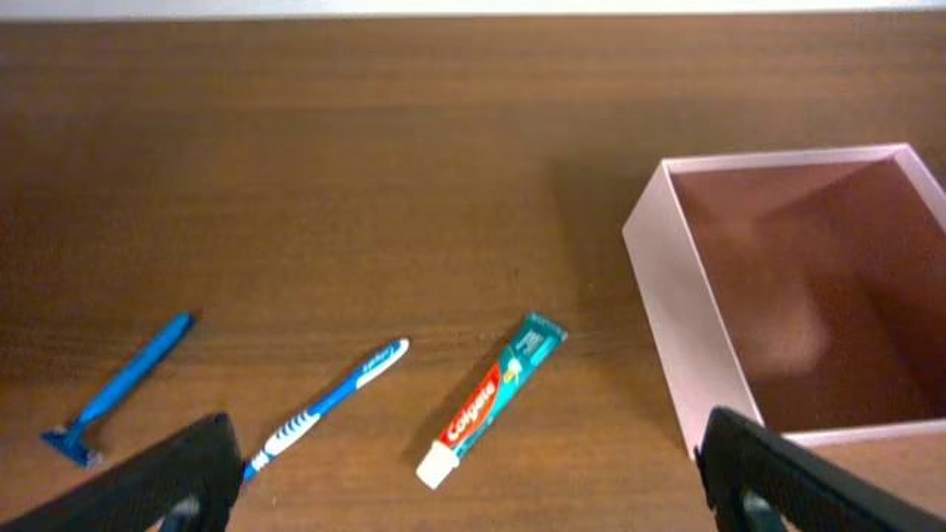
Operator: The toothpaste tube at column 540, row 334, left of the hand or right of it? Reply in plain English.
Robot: The toothpaste tube at column 540, row 334 lies to the gripper's right.
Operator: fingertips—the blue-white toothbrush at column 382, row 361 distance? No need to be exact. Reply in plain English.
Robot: The separation between the fingertips and the blue-white toothbrush at column 382, row 361 measures 26 centimeters.
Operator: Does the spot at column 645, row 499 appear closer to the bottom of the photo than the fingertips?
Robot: Yes.
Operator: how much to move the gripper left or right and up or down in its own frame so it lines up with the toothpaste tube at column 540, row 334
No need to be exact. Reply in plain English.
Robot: The alignment correction needed for the toothpaste tube at column 540, row 334 in the gripper's own frame is 5 centimeters to the right and 13 centimeters down.
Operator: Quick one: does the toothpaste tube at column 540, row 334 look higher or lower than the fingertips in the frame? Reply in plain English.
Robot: The toothpaste tube at column 540, row 334 is higher in the frame.
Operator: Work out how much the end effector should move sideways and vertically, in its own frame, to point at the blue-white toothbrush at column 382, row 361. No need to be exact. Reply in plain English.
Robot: Aligning the claw with the blue-white toothbrush at column 382, row 361 in the tool frame takes 7 centimeters to the left and 14 centimeters down.
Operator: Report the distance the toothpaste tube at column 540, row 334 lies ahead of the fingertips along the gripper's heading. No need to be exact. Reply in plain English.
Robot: The gripper's remaining advance to be level with the toothpaste tube at column 540, row 334 is 23 centimeters.
